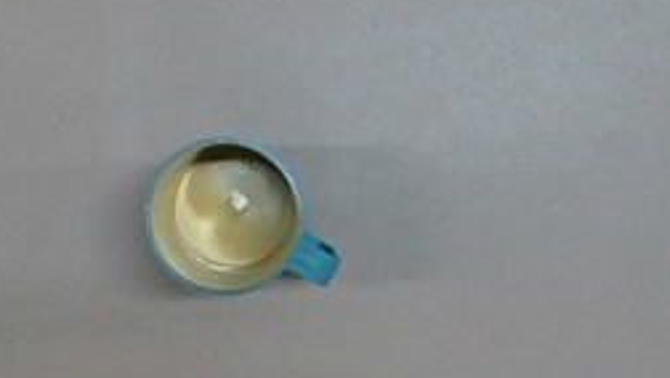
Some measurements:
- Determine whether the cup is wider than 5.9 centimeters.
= Yep
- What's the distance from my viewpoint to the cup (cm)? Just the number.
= 62.7
